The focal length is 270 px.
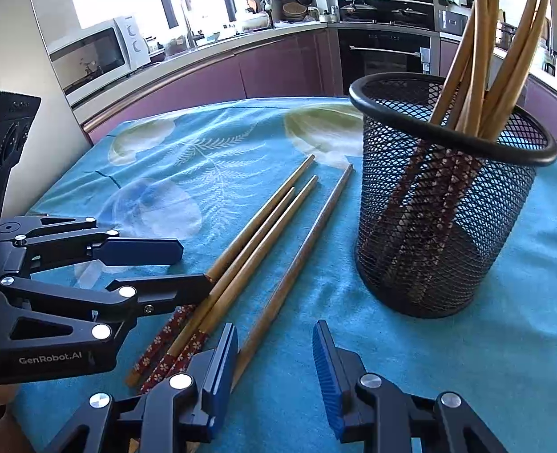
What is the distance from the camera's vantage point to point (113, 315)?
9.2 cm

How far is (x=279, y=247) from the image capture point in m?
0.172

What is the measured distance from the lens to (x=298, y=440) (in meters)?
0.090

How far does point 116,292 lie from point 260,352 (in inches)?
2.91

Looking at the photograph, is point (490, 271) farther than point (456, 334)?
Yes

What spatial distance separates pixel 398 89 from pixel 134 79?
0.768m

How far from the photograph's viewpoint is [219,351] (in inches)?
3.55

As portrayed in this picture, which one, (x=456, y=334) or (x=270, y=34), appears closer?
(x=456, y=334)

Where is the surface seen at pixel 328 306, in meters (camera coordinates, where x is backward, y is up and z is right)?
(-0.137, -0.041, 0.027)

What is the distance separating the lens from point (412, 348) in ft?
0.366

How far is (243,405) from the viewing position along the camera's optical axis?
0.344 ft

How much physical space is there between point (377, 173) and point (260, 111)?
25.3 centimetres

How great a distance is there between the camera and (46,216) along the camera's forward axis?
0.140 meters

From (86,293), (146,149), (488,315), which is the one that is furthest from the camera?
(146,149)

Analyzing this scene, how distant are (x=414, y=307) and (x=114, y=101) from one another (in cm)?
78.0

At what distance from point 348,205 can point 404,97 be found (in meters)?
0.090

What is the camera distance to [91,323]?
0.079 metres

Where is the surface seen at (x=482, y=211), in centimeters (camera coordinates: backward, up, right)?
(-7.6, 0.8, 7.1)

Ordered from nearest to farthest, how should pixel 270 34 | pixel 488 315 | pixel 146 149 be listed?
pixel 488 315
pixel 146 149
pixel 270 34

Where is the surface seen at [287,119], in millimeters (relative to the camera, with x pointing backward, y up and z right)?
(-297, 123, 10)

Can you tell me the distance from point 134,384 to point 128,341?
0.099ft

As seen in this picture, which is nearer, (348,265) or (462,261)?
(462,261)

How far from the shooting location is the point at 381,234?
0.116 metres
